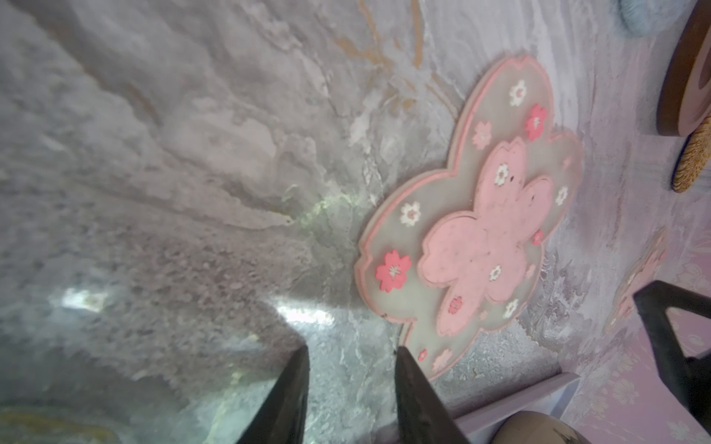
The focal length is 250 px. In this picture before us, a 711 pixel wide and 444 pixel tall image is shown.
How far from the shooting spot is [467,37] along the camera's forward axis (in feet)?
0.280

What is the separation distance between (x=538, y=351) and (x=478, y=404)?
0.085 meters

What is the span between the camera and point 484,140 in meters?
0.106

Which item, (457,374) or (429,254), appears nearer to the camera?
(429,254)

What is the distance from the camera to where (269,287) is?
3.14 inches

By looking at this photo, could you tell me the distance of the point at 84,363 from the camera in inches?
2.44

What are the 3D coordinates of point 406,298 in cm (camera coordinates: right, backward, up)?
(2.5, -11.5, -3.5)

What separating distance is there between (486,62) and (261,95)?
0.272 ft

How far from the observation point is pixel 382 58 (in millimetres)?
74

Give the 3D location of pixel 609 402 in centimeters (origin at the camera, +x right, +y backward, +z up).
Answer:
(61.4, -59.4, -41.3)

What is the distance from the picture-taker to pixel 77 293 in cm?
5.7

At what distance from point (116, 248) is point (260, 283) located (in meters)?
0.035

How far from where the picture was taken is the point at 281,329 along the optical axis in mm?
87

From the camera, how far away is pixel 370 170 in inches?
3.30

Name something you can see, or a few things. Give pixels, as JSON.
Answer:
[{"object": "brown coaster", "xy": [689, 77]}]

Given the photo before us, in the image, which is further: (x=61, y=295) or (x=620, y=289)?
(x=620, y=289)

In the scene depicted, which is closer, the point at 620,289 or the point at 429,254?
the point at 429,254
